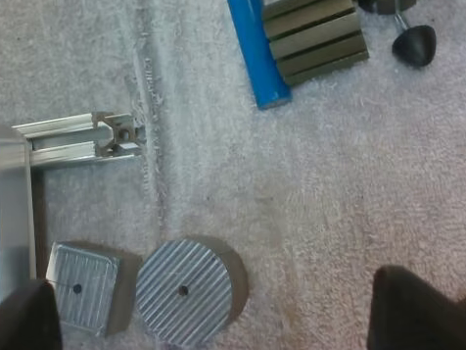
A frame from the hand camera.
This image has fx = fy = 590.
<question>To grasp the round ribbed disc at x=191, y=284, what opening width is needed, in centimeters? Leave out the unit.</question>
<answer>5.5</answer>
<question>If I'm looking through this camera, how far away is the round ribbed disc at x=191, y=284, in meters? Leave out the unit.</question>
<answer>0.283</answer>
